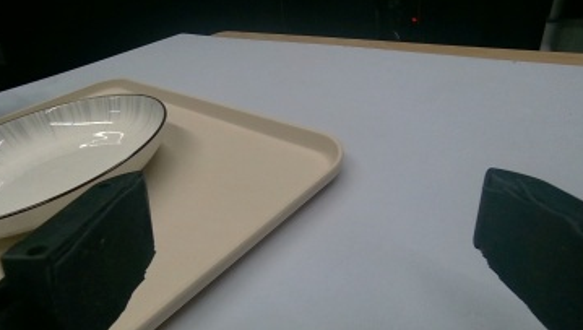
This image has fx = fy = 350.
When you look at this photo, can you tell me which of the two, pixel (x=166, y=148) or pixel (x=85, y=296), is positioned farther away from the camera that took it? pixel (x=166, y=148)
So is the tray seen at (x=247, y=169) further from the camera than 0.1 metres, would you say? True or false? true
nearer the camera? the plate or pixel (x=275, y=225) pixel (x=275, y=225)
Which is nearer to the camera, would you say: pixel (x=384, y=8) or pixel (x=330, y=98)? pixel (x=330, y=98)
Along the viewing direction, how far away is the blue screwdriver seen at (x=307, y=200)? The camera can't see the blue screwdriver from here.
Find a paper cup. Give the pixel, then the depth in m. I can't find the paper cup in this picture.
